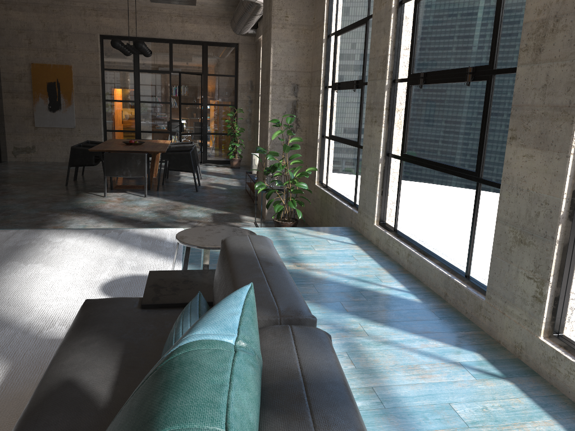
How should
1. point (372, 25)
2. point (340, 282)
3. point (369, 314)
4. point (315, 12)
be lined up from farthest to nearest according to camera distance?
point (315, 12) > point (372, 25) > point (340, 282) > point (369, 314)

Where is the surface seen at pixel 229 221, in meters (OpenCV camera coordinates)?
(-0.82, 0.08, 7.06)

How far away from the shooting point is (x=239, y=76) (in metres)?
12.8

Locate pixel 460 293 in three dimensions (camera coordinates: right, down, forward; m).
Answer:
(1.07, 0.48, 3.07)

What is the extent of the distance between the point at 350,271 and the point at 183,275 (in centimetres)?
167

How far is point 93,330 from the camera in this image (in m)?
1.79

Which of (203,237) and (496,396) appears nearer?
(496,396)

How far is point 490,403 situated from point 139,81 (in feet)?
40.1

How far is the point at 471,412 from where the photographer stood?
80.7 inches

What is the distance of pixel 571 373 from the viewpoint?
2.17 meters

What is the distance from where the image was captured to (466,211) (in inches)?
123

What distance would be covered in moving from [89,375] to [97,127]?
12039 mm

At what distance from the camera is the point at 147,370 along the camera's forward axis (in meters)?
1.54

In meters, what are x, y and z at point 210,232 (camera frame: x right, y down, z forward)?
(-0.44, 0.10, 2.82)

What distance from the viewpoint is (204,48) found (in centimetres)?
1272

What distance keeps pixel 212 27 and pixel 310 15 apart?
21.1ft

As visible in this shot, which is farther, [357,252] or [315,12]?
[315,12]

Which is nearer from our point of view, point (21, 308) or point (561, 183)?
point (561, 183)

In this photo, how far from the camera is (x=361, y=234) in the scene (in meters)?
4.84

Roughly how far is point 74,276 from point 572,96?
3084 mm

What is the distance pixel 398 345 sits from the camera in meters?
2.60

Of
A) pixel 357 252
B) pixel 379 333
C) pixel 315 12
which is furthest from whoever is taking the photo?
pixel 315 12

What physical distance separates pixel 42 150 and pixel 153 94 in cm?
306
